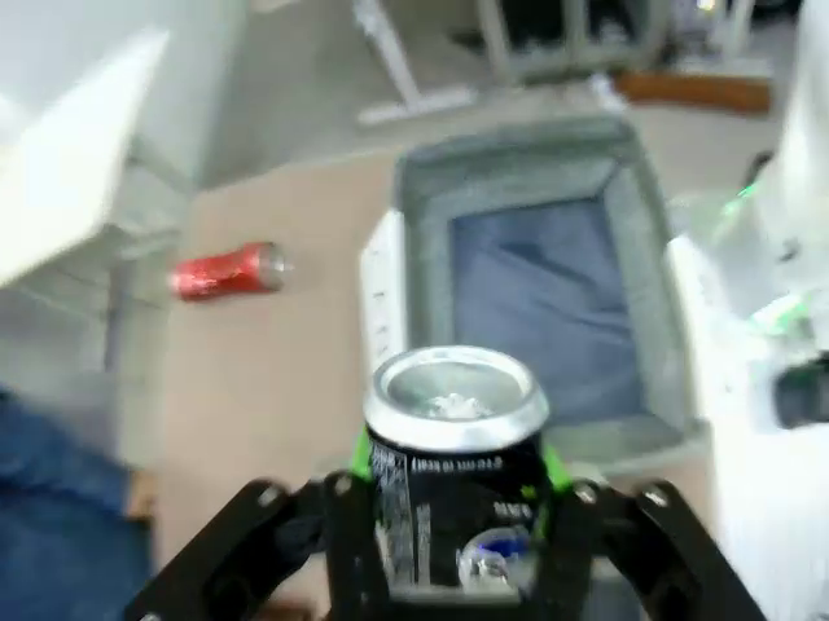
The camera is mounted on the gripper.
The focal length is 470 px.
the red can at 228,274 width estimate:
49 mm.
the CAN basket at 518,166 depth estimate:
423 mm.
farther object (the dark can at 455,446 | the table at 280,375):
The table.
